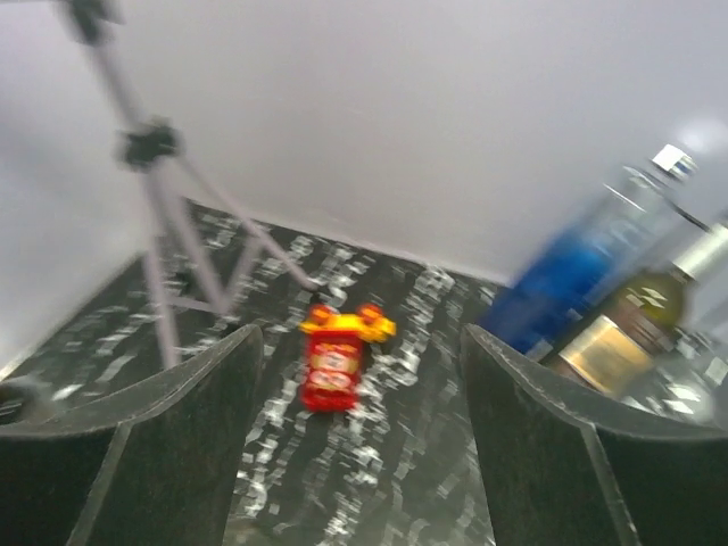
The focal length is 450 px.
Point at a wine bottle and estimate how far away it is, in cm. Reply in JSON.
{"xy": [612, 346], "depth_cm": 43.3}
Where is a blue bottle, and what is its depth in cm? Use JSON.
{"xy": [589, 256], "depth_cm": 47.5}
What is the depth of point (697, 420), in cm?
36.8
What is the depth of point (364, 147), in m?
0.641
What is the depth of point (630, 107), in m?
0.464
